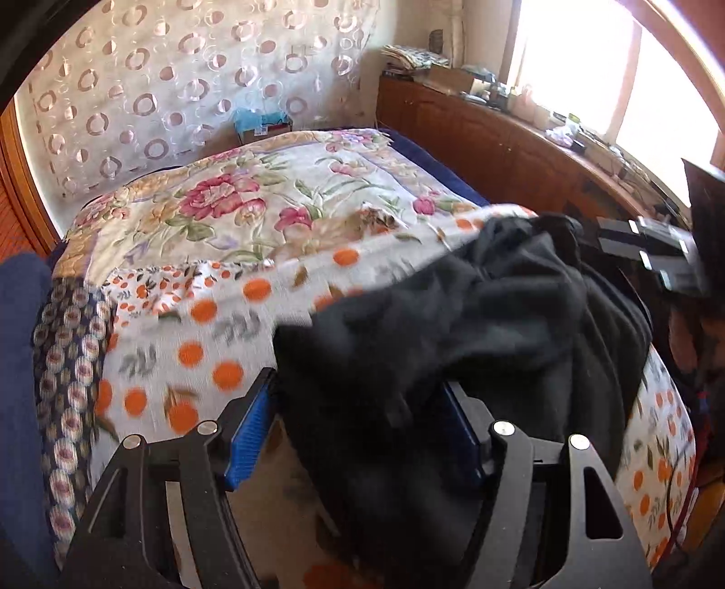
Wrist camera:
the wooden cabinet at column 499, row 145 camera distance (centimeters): 106.5
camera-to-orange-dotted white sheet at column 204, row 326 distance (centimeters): 16.2
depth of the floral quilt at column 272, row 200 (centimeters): 70.4
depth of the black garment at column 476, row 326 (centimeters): 12.4
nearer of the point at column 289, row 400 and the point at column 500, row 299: point at column 289, row 400
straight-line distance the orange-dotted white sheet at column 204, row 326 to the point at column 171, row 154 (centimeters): 171.0
